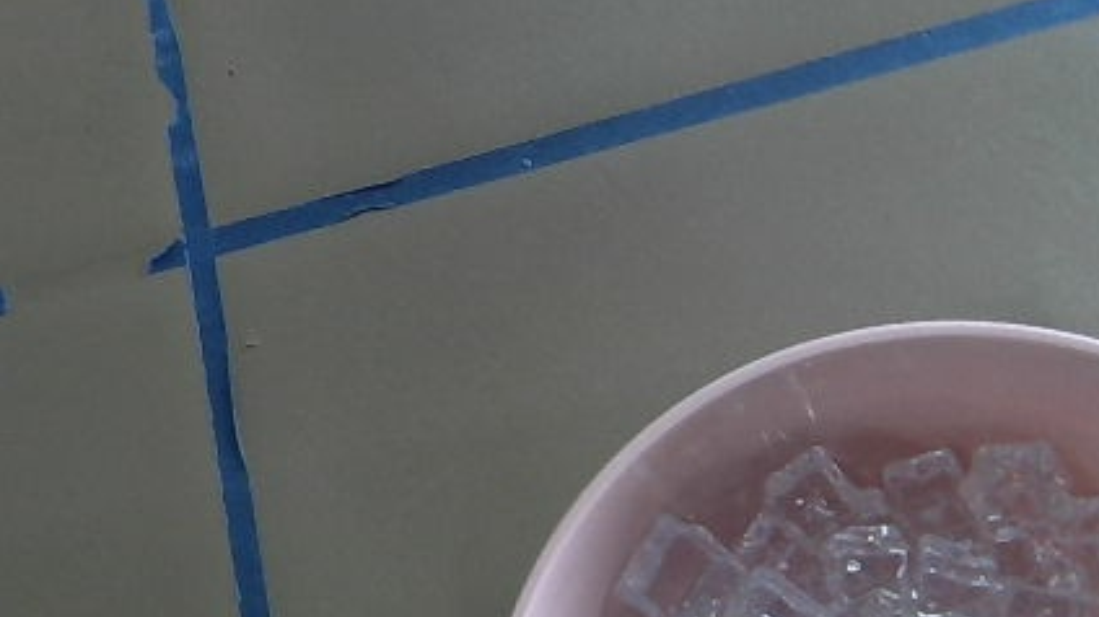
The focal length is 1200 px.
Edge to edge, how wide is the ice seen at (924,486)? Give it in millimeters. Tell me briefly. The span of the ice seen at (924,486) from edge to edge is 17 mm.
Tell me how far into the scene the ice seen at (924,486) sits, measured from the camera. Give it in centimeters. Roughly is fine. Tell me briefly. Relative to the camera, the ice seen at (924,486) sits at a depth of 31 cm.
